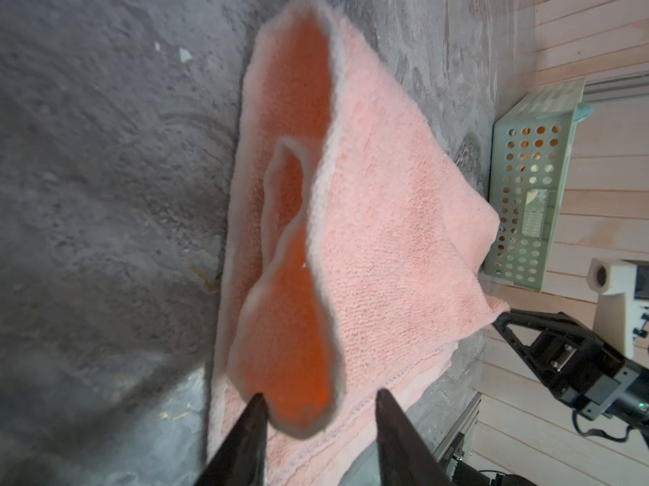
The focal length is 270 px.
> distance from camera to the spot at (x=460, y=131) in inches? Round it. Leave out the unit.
11
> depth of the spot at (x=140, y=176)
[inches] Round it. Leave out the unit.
3
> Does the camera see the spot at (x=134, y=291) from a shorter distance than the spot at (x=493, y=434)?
Yes.
